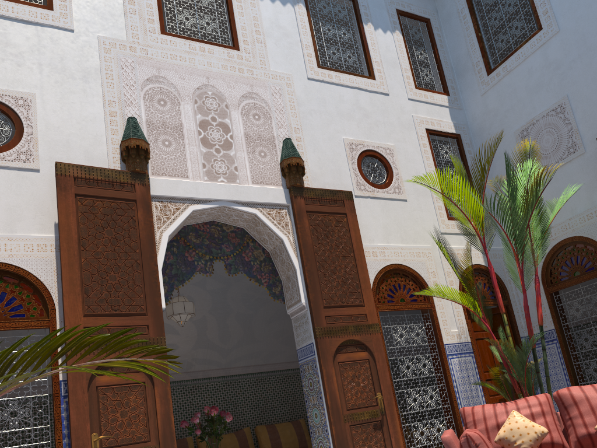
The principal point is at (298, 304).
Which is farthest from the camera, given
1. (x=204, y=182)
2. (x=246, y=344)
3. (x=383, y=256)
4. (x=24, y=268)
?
(x=246, y=344)

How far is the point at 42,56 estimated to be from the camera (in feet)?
11.2

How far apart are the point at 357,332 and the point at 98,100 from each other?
2.46 metres

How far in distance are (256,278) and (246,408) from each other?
7.47 feet

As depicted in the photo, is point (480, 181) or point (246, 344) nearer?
point (480, 181)

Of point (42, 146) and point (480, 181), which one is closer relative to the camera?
point (42, 146)

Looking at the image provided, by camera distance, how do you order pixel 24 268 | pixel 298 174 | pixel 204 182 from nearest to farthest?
pixel 24 268 → pixel 204 182 → pixel 298 174

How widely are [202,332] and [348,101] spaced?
2.90m

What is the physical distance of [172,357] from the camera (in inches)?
97.9

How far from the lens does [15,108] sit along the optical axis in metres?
3.23

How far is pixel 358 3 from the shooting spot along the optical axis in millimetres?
5060

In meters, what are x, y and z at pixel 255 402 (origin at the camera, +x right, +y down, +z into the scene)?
(-0.50, 1.12, 5.86)

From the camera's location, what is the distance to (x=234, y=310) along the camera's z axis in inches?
239

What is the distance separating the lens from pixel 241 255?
4.00 meters

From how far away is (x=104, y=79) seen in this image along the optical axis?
3571 millimetres

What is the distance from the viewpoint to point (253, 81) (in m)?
4.17

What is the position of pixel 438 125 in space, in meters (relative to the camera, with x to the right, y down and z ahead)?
(1.39, -1.79, 5.08)

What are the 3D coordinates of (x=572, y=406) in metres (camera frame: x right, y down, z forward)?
(1.63, 0.60, 3.04)

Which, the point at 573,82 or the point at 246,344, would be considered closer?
the point at 573,82

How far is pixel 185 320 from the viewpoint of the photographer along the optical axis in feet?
15.8

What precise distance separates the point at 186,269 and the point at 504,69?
3.63m

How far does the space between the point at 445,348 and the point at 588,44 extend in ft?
9.03

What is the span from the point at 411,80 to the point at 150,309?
3.60 m
